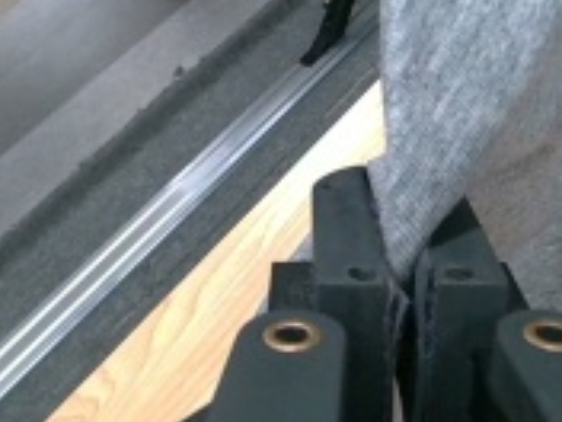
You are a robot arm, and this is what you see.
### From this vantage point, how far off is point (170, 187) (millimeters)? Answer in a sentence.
The estimated depth of point (170, 187) from the camera is 1324mm.

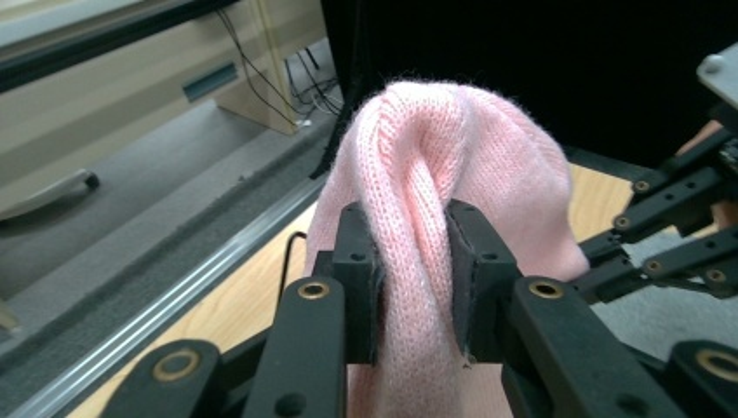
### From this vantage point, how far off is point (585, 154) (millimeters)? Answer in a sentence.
The estimated depth of point (585, 154) from the camera is 1247mm.

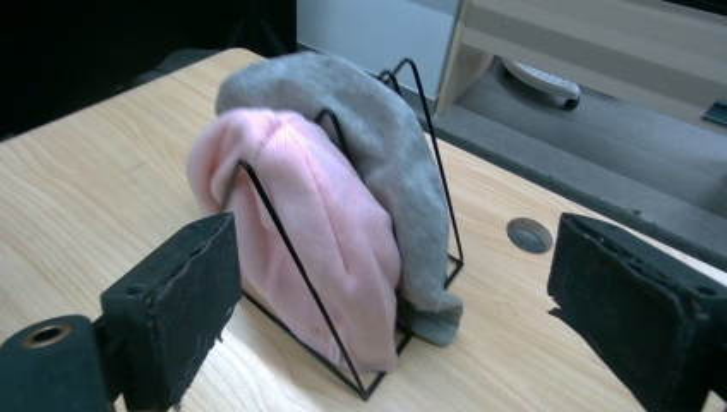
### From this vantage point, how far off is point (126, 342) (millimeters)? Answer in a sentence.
The estimated depth of point (126, 342) from the camera is 60mm.

